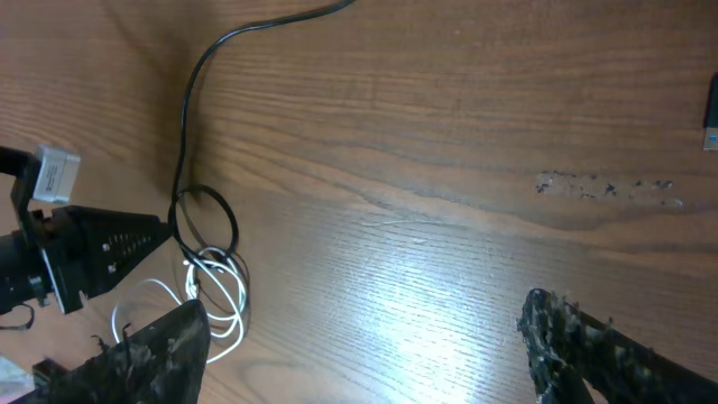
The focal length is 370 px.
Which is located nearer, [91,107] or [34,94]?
[91,107]

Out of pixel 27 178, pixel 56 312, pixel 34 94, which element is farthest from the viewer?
pixel 56 312

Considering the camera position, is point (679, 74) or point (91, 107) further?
point (91, 107)

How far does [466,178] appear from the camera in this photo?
0.897 feet

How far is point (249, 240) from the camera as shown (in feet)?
1.24

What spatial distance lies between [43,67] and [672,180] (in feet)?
2.27

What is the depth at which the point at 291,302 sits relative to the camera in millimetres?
368

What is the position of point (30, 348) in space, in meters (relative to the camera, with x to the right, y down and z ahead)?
(-0.588, 0.268, 0.654)

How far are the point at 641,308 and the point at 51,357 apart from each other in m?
0.84

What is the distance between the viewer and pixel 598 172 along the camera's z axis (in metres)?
0.24

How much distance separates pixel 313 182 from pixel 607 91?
229mm

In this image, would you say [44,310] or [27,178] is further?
[44,310]

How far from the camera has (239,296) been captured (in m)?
0.40

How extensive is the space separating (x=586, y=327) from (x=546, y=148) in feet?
0.67

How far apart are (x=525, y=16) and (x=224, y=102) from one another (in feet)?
0.89

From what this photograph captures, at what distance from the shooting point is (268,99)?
33.7 cm

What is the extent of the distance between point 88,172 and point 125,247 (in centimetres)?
22.1

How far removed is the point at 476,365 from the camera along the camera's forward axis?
29.5 centimetres

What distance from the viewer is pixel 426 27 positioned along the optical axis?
26.7 cm

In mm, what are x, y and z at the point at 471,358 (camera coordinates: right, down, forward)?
(95, 129, 296)

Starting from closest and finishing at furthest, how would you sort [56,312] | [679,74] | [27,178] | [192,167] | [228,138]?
[679,74] < [27,178] < [228,138] < [192,167] < [56,312]

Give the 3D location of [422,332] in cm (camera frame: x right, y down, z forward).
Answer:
(5.7, 11.3, 31.1)

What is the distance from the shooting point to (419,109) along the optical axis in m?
0.28
